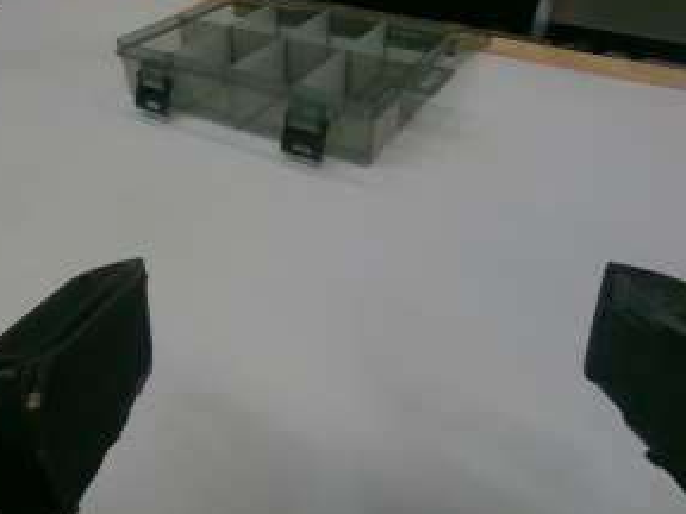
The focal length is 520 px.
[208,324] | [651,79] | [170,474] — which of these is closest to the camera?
[170,474]

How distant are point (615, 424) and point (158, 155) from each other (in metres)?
0.275

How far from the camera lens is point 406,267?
0.250 metres

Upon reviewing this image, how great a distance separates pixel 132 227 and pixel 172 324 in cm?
7.4

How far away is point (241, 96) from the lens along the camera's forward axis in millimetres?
321

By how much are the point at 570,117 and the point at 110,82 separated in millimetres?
337

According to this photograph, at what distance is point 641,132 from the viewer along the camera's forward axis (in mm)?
347

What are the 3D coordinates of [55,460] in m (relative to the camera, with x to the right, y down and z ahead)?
(-0.036, 0.025, 0.062)

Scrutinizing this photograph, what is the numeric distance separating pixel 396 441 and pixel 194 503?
0.072 metres

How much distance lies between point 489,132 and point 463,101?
0.044 meters

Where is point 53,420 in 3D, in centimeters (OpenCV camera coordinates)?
(-3.5, 2.0, 6.1)

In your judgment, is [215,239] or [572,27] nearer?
[215,239]

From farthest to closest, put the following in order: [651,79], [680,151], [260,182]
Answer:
[651,79]
[680,151]
[260,182]

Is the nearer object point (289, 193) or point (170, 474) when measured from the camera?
point (170, 474)

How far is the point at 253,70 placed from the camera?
1.095 feet

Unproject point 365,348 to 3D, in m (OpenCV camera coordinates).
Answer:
(0.009, 0.038, 0.214)

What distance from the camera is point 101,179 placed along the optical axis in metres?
0.296

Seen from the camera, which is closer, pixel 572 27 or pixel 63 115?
pixel 63 115

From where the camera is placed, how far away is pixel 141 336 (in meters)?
0.084

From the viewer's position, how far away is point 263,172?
0.998 feet

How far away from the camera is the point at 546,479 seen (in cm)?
17.7

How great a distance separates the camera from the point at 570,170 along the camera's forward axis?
0.313 metres

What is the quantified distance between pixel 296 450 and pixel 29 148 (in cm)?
26.9
